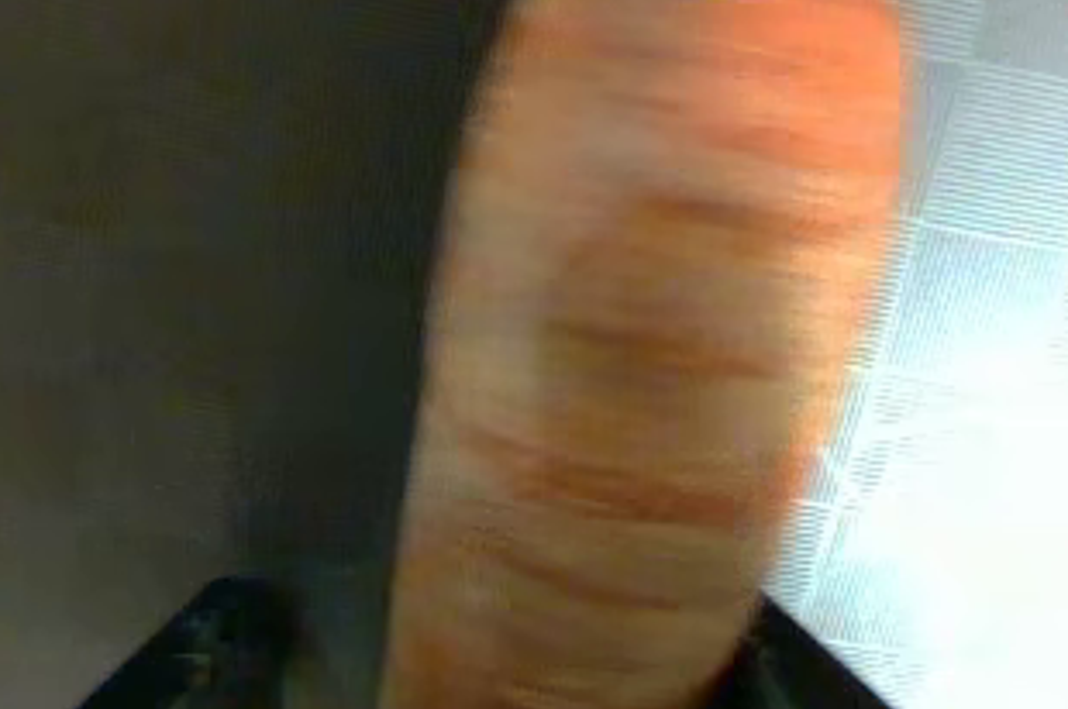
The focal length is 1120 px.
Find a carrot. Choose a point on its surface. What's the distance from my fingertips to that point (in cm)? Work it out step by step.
Where the fingertips would meet: pixel (454, 635), depth ≈ 9.5 cm
Carrot: pixel (670, 221), depth ≈ 6.3 cm
Forward = object depth - fingertip depth = 6.3 - 9.5 = -3.2 cm
Right of the fingertips ≈ 1.2 cm
Down from the fingertips ≈ -3.5 cm
Straight-line distance = sqrt(forward^2 + right^2 + down^2) = sqrt((-3.2)^2 + 1.2^2 + (-3.5)^2) = 4.9 cm
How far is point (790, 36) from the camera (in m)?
0.063
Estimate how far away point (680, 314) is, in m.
0.064
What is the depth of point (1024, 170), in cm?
8.5
